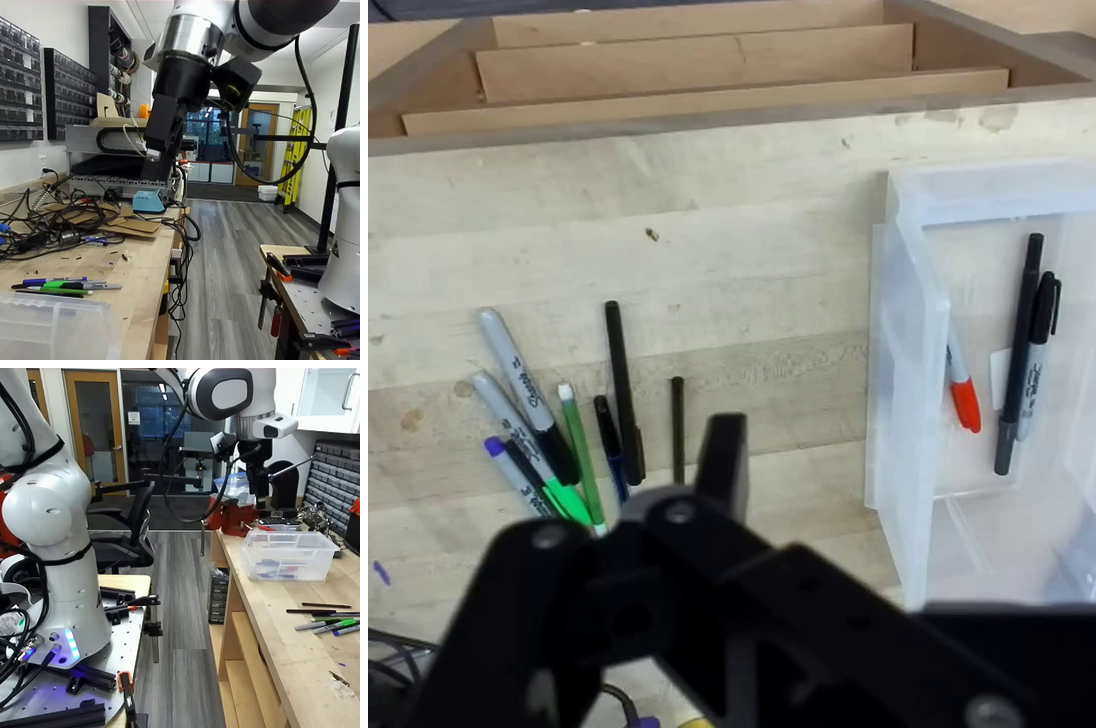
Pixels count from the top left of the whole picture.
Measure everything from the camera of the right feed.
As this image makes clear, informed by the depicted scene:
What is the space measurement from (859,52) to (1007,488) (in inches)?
15.39

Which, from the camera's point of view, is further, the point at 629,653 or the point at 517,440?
the point at 517,440

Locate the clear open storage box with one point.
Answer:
(913,424)

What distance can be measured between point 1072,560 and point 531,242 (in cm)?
41.7

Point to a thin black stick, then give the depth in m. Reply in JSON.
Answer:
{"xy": [676, 430], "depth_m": 0.500}

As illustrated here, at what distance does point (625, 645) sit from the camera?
116 mm

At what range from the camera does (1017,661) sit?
8.4 centimetres

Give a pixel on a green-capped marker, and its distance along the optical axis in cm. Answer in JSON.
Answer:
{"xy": [566, 500], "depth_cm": 51.4}

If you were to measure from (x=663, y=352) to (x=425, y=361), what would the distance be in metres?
0.137

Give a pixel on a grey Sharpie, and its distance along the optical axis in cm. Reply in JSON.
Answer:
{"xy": [1034, 378], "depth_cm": 49.3}

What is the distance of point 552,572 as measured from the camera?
10.2 cm

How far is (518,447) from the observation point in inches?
19.39

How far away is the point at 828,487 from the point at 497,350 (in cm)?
24.9

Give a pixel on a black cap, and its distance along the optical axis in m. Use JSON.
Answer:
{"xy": [552, 452], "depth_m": 0.490}

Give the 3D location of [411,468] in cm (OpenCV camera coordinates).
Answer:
(-20.4, 6.7, 50.1)

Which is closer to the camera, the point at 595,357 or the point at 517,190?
the point at 517,190

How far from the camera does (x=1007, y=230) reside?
1.463ft

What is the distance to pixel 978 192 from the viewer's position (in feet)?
1.230

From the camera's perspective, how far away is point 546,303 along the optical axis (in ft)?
1.469

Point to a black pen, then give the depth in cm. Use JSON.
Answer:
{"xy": [623, 389], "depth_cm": 47.5}

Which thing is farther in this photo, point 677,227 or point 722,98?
point 722,98

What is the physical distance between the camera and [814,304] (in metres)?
0.464

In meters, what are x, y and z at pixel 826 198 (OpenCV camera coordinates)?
(0.055, -0.097, 0.429)
